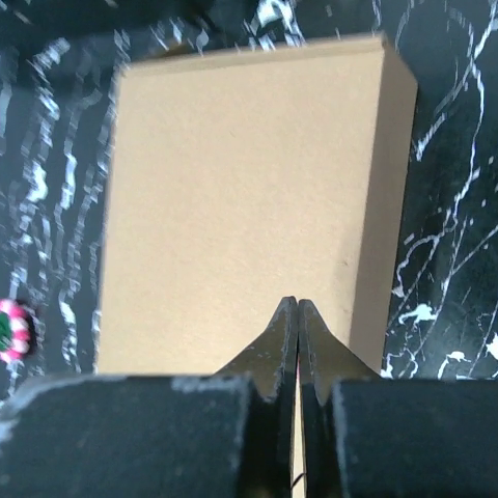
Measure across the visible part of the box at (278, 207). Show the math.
True size ≈ 18.9 cm
Endpoints: (108, 196), (399, 215)
Size in the image = sqrt((399 - 108)^2 + (215 - 196)^2) = 292 px
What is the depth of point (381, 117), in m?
0.191
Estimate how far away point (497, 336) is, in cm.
21.6
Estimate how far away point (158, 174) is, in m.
0.248
